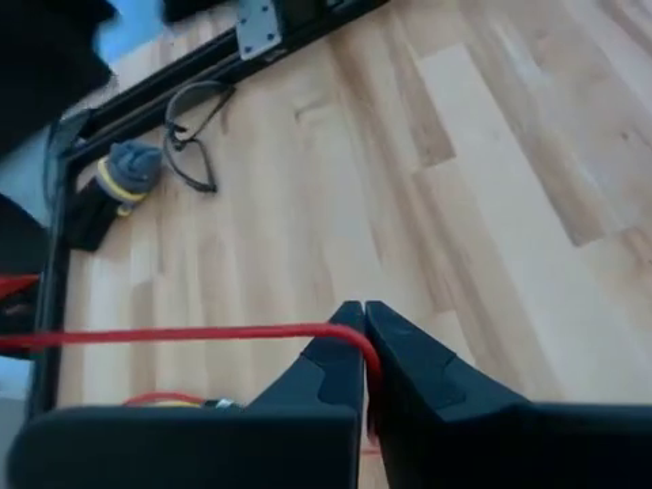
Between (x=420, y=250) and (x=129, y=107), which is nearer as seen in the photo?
(x=420, y=250)

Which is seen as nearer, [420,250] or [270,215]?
[420,250]

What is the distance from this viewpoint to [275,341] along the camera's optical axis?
37.5 cm

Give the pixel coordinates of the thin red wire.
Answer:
(163, 334)

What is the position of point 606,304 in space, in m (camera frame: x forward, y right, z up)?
(0.283, 0.183, -0.039)

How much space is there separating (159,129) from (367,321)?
541mm

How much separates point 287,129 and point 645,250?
1.107ft

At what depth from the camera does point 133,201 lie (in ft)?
1.672

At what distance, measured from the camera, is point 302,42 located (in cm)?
50.8

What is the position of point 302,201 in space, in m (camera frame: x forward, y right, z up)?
(0.423, -0.023, 0.041)

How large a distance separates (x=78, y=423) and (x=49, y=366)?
524 millimetres

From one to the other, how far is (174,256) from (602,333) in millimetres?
389

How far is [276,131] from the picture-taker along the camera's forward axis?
1.565 ft

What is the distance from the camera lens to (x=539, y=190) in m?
0.331

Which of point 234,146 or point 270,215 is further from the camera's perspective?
point 234,146

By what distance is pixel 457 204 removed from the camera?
355 mm

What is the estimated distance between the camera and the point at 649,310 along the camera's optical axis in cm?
27.2

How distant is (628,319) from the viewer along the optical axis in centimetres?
27.4
